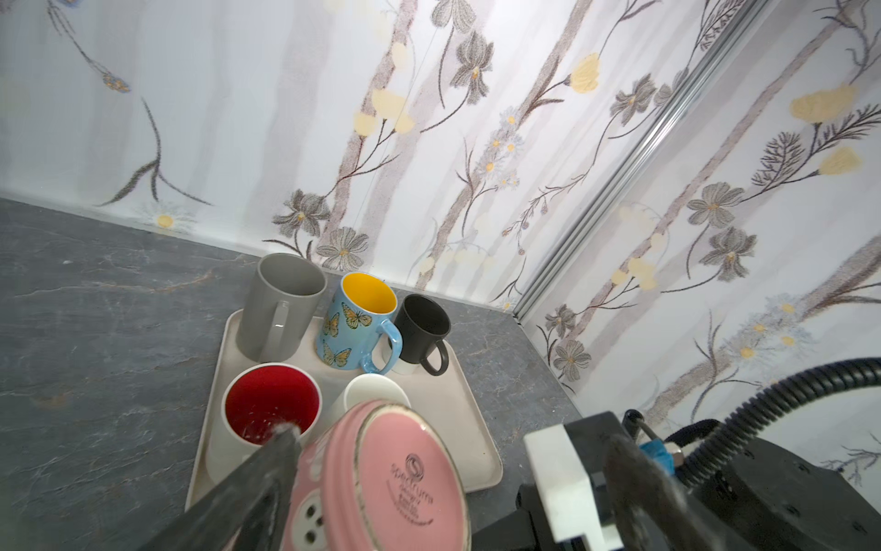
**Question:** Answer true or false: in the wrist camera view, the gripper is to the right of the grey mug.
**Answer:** true

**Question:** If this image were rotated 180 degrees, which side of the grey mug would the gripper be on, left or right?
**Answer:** left

